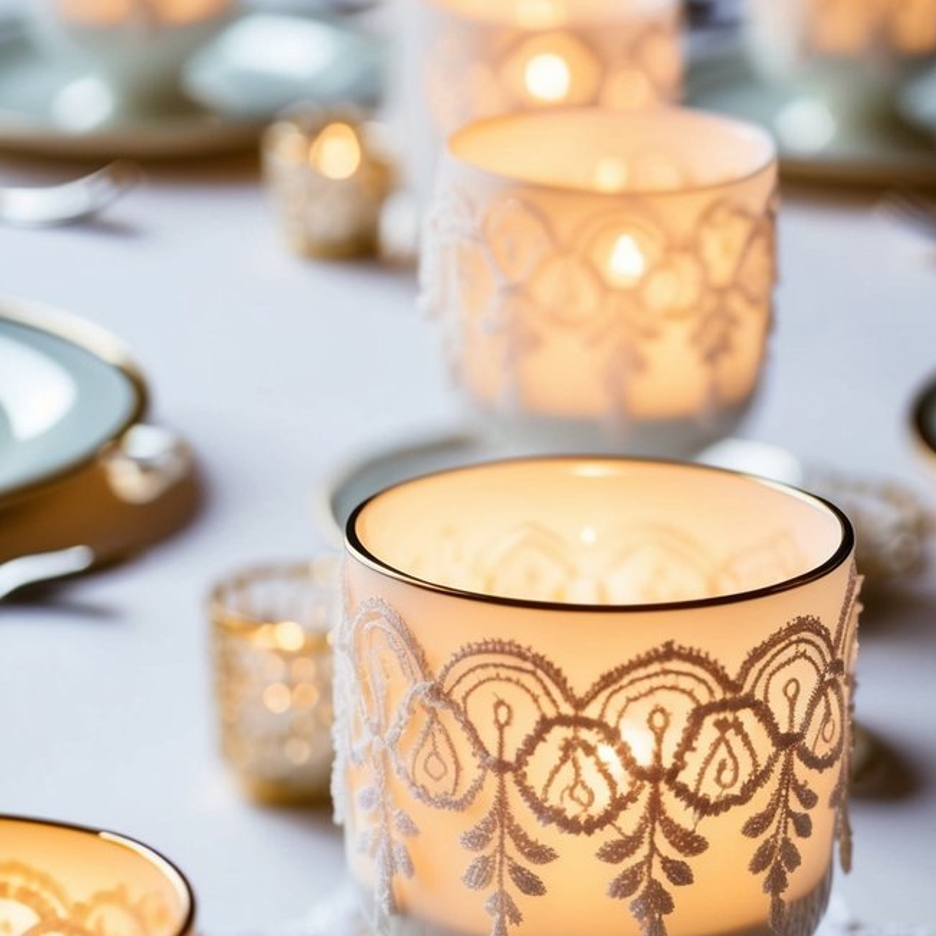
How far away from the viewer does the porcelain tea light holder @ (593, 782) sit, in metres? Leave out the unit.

0.643

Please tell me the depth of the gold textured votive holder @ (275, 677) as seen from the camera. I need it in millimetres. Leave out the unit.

813

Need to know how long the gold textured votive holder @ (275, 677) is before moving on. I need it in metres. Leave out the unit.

0.055

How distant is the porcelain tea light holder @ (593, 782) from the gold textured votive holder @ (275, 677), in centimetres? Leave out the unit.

18.6

